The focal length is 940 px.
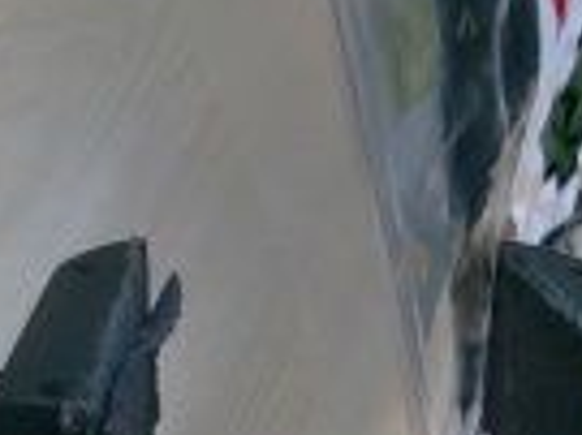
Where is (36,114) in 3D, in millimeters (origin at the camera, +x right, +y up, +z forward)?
(-61, 24, 221)

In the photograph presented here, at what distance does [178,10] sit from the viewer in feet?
0.830

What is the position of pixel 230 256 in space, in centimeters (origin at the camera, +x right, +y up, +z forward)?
(-1.4, -0.9, 20.7)

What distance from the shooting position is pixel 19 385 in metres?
0.074

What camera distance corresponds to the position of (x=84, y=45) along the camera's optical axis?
238mm

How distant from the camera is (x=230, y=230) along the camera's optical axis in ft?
0.692

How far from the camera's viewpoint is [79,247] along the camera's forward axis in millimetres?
200

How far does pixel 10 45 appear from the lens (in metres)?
0.233

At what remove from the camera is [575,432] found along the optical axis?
0.281ft

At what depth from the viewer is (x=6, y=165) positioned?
0.210 meters

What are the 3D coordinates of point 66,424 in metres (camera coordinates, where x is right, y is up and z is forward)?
(-0.017, -0.016, 0.071)

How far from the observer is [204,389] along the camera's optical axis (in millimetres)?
186
